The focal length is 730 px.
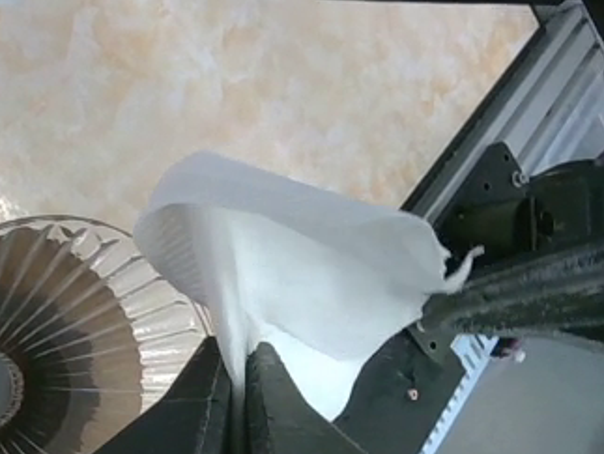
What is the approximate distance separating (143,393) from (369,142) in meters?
0.339

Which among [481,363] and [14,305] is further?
[481,363]

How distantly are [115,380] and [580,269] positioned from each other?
0.162 metres

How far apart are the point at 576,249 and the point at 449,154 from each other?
1.592ft

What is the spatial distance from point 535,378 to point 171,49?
0.415 meters

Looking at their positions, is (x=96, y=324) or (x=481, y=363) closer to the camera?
(x=96, y=324)

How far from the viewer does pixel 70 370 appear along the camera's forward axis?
0.753ft

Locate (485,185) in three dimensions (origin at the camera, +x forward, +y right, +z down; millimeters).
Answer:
(612, 147, -33)

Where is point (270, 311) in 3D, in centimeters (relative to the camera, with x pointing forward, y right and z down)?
(13.9, -0.6, 1.6)

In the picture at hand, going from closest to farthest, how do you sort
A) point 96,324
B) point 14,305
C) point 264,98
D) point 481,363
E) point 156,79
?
point 14,305 → point 96,324 → point 156,79 → point 264,98 → point 481,363

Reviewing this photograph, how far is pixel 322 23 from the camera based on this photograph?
1.728 ft

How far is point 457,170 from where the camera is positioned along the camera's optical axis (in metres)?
0.597

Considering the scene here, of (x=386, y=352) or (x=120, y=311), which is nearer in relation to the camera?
(x=120, y=311)

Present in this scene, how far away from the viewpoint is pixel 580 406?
26.64 inches

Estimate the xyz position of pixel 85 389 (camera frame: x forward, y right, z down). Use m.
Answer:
(0.230, -0.071, 0.053)

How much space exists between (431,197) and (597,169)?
13.1cm

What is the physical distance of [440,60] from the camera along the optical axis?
0.609 metres

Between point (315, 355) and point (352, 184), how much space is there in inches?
15.07

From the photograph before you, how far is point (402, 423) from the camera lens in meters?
0.523

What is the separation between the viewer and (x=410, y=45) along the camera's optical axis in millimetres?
586

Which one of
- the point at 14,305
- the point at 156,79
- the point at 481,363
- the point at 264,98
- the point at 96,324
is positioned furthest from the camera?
the point at 481,363

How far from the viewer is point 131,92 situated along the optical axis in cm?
41.9

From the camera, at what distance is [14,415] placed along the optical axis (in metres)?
0.230
